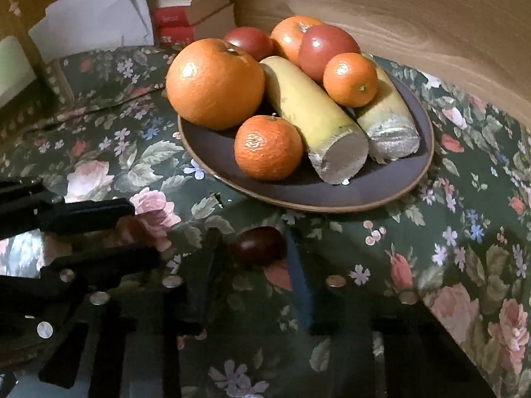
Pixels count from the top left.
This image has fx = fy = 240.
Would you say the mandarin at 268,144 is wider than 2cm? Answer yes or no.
Yes.
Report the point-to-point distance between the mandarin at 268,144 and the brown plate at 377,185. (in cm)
6.7cm.
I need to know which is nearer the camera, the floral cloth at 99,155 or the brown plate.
The brown plate.
